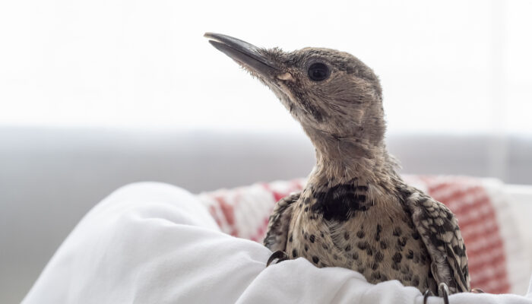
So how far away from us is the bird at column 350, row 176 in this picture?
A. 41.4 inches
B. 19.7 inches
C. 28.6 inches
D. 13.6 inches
D.
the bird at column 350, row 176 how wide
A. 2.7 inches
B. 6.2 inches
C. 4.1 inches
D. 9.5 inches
A.
